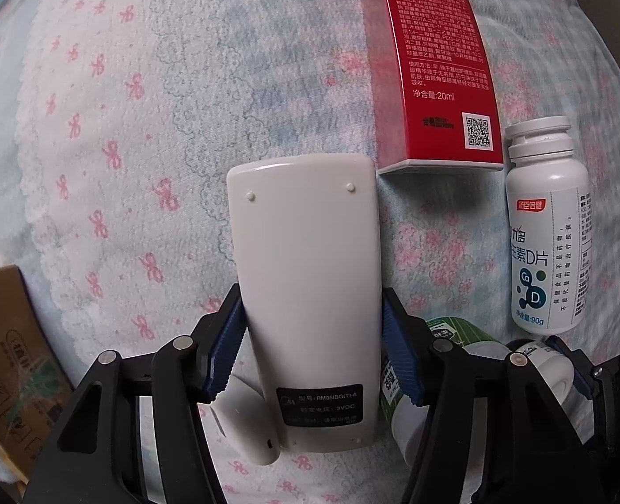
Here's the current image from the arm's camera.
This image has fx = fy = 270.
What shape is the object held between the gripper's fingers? A long rectangle with rounded corners
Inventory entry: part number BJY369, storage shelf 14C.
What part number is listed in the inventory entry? BJY369
The small white capsule-shaped case seen at column 248, row 425 — depth? ~5 inches.
Give an estimate of the distance between the red box seen at column 434, row 63 and the surface at column 197, row 109. ~4 inches.
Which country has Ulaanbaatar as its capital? Ulaanbaatar is the capital of Mongolia.
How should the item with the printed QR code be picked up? Grip it gently by its sides so the cardboard isn't crushed.
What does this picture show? A gripper reaches around a white device lying on a patterned fabric, with a box, a bottle and other small items nearby.
Quick one: depth of the surface at column 233, row 1? ~4 inches.
